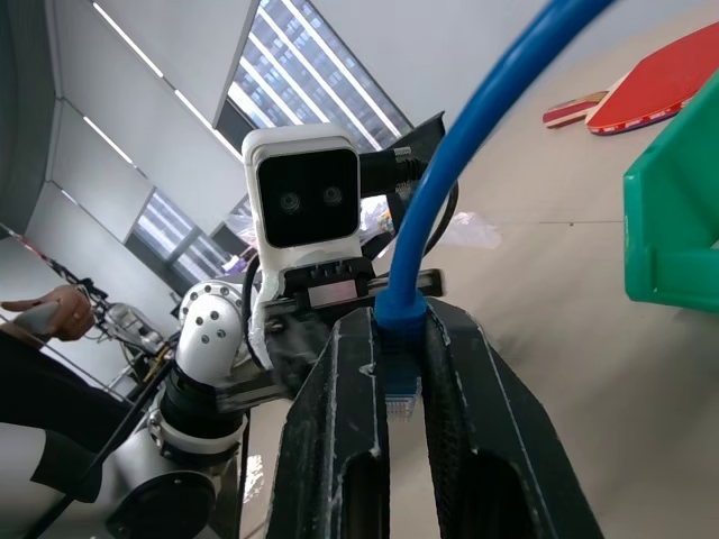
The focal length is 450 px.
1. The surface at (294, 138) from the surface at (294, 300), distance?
66 millimetres.
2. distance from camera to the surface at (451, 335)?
76 millimetres.
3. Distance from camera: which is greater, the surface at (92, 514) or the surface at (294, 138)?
The surface at (92, 514).
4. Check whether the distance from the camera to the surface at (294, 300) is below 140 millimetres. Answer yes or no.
No.
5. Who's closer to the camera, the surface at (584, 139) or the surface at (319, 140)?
The surface at (319, 140).
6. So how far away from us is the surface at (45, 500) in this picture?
267 millimetres.
